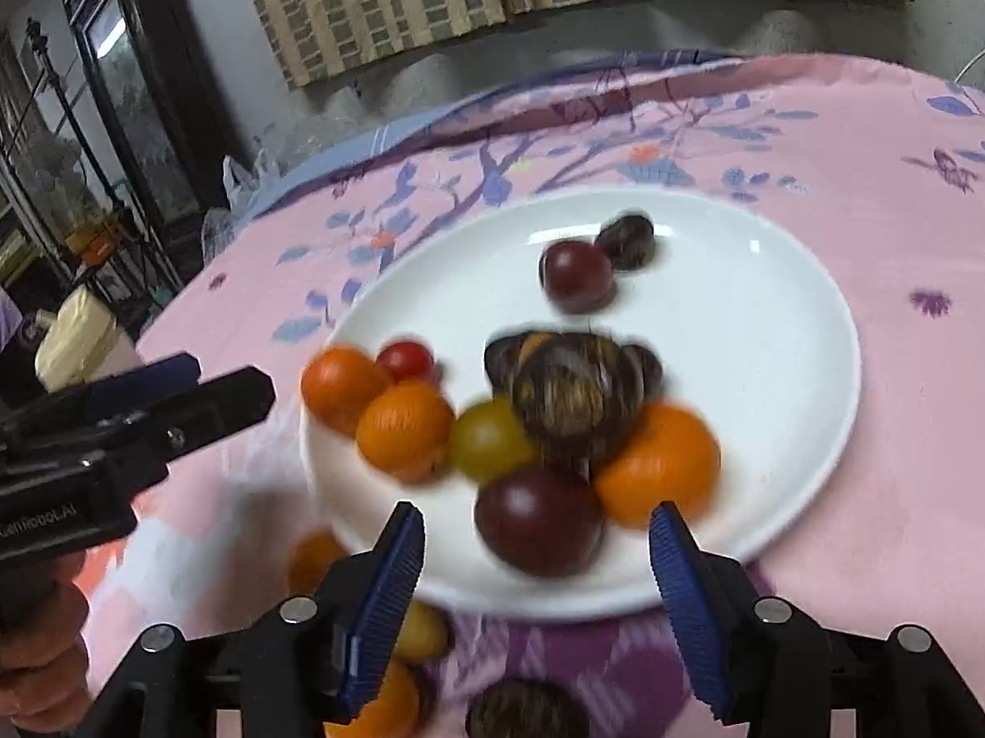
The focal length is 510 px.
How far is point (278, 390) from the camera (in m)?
0.304
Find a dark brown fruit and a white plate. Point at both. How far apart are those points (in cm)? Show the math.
Dark brown fruit: at (542, 516), depth ≈ 14.8 cm
White plate: at (747, 324), depth ≈ 22.7 cm
Offset in the image plane ≈ 12.0 cm
Depth offset = 22.7 - 14.8 = 7.9 cm
Total distance = √(offset in the image plane² + depth offset²) = √(12.0² + 7.9²) = 14.4 cm
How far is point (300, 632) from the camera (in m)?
0.068
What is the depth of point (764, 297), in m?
0.229
